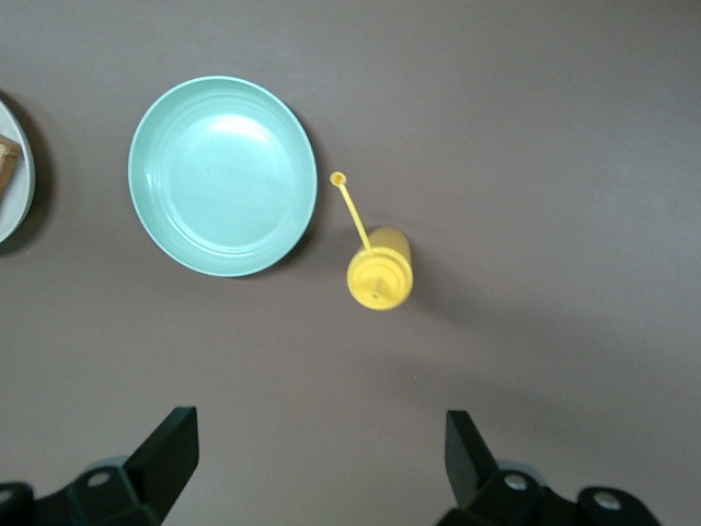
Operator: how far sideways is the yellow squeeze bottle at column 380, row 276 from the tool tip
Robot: 3.1 centimeters right
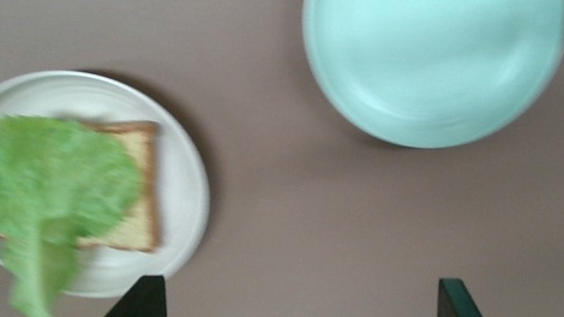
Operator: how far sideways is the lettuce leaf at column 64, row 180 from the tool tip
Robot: 19.4 centimeters left
